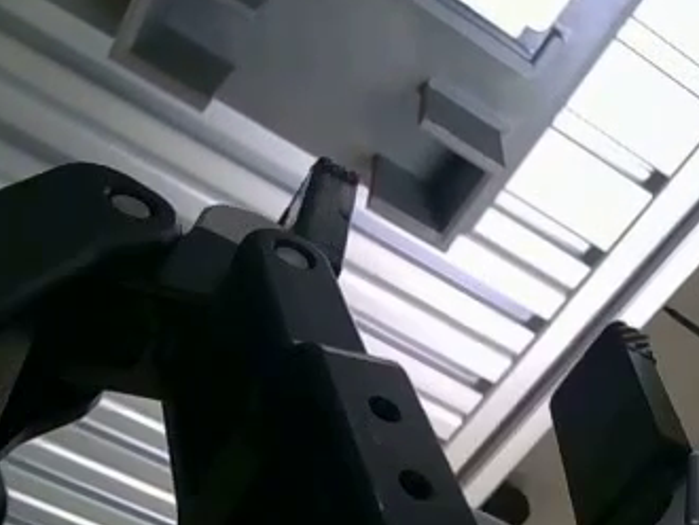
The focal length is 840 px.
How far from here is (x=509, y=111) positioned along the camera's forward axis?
307mm

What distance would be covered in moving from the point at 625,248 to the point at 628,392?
0.217m

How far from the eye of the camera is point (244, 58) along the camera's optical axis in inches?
12.16

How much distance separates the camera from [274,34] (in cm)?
30.3

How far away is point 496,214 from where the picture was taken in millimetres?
335

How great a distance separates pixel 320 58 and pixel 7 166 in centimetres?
13.3

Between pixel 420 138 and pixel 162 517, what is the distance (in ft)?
0.814

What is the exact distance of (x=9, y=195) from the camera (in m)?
0.097

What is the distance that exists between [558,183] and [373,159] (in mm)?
73

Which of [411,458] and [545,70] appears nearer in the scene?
[411,458]

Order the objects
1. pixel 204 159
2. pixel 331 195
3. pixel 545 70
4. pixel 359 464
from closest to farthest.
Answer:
pixel 359 464
pixel 331 195
pixel 545 70
pixel 204 159

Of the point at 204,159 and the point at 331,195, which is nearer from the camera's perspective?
the point at 331,195

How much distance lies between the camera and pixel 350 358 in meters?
0.089

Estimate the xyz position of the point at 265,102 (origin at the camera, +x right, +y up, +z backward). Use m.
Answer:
(-0.030, 0.058, -0.316)

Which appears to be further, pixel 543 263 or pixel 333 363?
pixel 543 263

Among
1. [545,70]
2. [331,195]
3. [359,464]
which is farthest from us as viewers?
[545,70]

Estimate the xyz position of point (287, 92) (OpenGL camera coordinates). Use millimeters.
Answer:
(-22, 62, -313)

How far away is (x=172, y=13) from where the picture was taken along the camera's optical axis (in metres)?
0.302

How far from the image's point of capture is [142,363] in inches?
4.19

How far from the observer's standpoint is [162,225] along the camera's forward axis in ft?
0.347

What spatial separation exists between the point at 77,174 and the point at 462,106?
0.219 m

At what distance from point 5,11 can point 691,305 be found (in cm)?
118.4

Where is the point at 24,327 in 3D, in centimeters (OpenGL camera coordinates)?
(-3.2, -0.7, -8.7)
